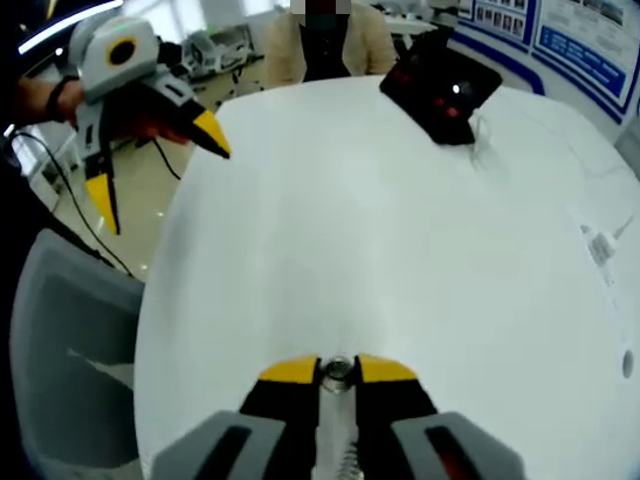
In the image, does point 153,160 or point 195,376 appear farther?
point 153,160

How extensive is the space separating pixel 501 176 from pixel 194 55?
388.7cm

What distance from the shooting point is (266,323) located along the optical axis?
0.667 ft

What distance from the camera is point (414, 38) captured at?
128.5cm

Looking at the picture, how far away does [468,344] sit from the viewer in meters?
0.165

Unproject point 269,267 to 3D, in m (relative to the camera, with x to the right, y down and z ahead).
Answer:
(-0.049, 0.027, 0.234)

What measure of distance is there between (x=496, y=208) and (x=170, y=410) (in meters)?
0.413

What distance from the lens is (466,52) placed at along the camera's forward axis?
2.176m

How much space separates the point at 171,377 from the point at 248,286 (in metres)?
0.128

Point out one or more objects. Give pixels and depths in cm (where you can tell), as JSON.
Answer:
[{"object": "pin", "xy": [337, 374], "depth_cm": 10.0}, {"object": "spring", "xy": [345, 466]}]

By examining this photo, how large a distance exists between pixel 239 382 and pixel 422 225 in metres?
0.230

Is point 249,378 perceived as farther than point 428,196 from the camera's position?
No

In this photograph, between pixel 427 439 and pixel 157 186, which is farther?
pixel 157 186

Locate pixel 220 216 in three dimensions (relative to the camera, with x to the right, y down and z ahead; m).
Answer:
(-0.122, -0.029, 0.283)

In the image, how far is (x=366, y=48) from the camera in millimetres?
578

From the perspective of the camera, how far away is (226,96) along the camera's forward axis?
97.02 inches

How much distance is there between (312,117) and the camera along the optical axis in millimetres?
382

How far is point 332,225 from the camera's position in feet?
0.823
